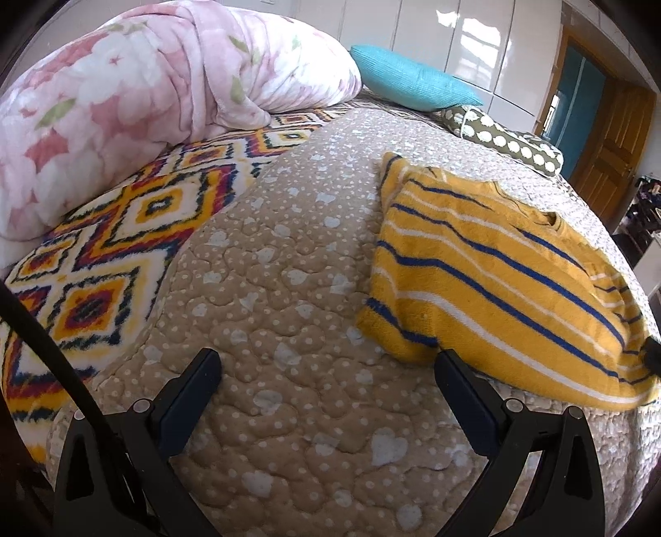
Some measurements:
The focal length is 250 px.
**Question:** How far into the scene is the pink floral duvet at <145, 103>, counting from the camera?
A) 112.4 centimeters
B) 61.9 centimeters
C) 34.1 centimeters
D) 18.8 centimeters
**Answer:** D

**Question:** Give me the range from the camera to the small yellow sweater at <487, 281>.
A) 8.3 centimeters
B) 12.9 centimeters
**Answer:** B

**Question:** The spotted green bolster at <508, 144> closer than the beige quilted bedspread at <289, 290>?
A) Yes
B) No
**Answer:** B

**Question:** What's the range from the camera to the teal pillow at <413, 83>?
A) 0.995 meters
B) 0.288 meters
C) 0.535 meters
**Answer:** C

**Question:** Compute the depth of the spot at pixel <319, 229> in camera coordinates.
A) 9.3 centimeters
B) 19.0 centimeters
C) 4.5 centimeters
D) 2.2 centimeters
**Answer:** B

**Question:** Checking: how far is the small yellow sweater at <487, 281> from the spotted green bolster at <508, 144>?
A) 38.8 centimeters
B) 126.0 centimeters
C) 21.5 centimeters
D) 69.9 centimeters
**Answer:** D

